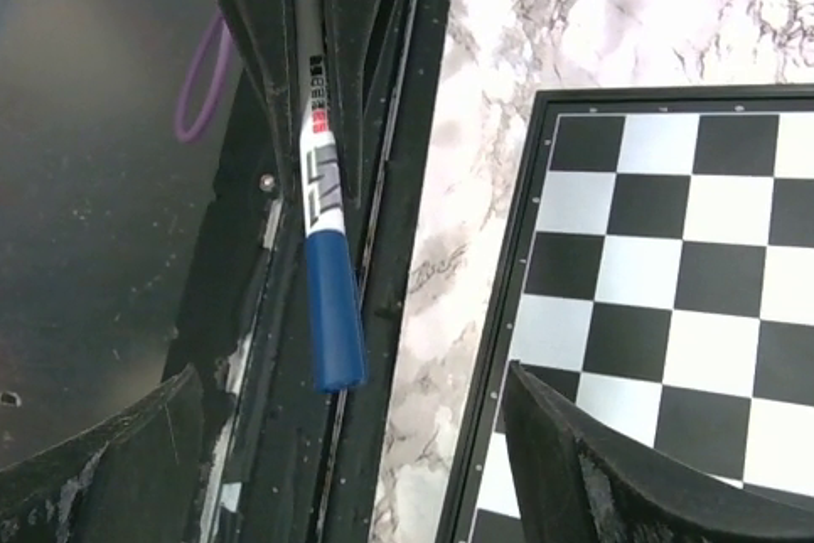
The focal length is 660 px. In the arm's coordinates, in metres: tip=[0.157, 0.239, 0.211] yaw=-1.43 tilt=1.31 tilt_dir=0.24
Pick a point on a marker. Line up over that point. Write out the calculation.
Marker: at (337, 343)
Where the gripper would land: (351, 391)
Offset right in the image ≈ -0.002 m
Offset up in the image ≈ 0.010 m
Image right, in the arm's axes = (cos(yaw), sin(yaw)) = (cos(-1.43), sin(-1.43)) = (0.140, -0.990)
Image up, in the arm's axes = (-sin(yaw), cos(yaw)) = (0.990, 0.140)
Move = offset right × image right + offset up × image up = -0.002 × (0.140, -0.990) + 0.010 × (0.990, 0.140) = (0.010, 0.003) m
New position = tip + move = (0.157, 0.239) + (0.010, 0.003) = (0.167, 0.242) m
Length of the move = √(0.010² + 0.003²) = 0.010 m
Lined up before moving (within 0.02 m)? 0.010 < 0.02, so yes
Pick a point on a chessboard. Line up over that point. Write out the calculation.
Chessboard: at (705, 279)
Where the gripper would land: (351, 391)
Offset right in the image ≈ 0.101 m
Offset up in the image ≈ 0.089 m
Image right, in the arm's axes = (cos(yaw), sin(yaw)) = (cos(-1.43), sin(-1.43)) = (0.140, -0.990)
Image up, in the arm's axes = (-sin(yaw), cos(yaw)) = (0.990, 0.140)
Move = offset right × image right + offset up × image up = 0.101 × (0.140, -0.990) + 0.089 × (0.990, 0.140) = (0.102, -0.088) m
New position = tip + move = (0.157, 0.239) + (0.102, -0.088) = (0.259, 0.151) m
Length of the move = √(0.102² + (-0.088)²) = 0.135 m
Lined up before moving (within 0.02 m)? 0.135 ≥ 0.02, so no
